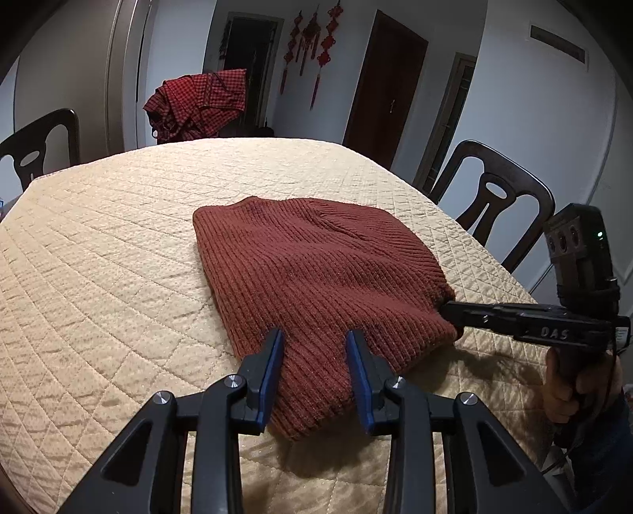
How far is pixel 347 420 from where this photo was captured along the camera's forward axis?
132 millimetres

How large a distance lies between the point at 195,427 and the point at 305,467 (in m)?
0.079

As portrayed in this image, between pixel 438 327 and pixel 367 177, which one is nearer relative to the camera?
pixel 438 327

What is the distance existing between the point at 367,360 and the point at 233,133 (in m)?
3.544

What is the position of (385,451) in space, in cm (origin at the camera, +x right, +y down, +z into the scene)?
(4.6, 11.2, 11.7)

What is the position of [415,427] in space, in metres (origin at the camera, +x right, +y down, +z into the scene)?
(0.031, 0.046, 0.057)

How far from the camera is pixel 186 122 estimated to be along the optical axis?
0.796m

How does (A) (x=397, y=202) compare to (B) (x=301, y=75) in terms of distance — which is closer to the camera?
(A) (x=397, y=202)

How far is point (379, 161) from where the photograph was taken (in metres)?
2.618

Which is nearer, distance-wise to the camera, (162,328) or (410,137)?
(162,328)

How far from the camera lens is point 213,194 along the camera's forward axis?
0.976 feet

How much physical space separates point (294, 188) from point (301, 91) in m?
2.690

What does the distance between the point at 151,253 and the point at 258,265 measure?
131mm

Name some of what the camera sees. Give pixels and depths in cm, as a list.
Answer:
- quilted cream table cover (119,245): 19.9 cm
- red checked cloth (198,103): 77.3 cm
- rust knit sweater (313,269): 16.0 cm

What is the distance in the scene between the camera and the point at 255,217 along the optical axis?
0.221m

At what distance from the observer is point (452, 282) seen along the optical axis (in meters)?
0.257

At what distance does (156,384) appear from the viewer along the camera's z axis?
0.121m

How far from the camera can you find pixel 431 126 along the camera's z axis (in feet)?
6.851
